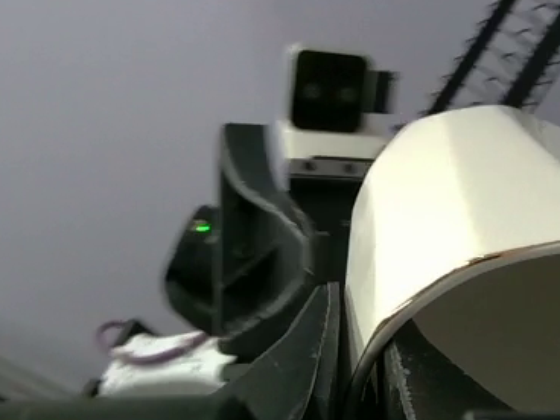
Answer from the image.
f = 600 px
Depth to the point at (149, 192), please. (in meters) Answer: Approximately 0.760 meters
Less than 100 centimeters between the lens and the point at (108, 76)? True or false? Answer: True
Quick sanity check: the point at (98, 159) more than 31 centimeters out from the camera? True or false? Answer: True
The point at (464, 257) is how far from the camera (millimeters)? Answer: Approximately 102 millimeters
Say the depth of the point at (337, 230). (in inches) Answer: Approximately 11.2 inches
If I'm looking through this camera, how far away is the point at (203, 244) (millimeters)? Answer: Approximately 332 millimeters
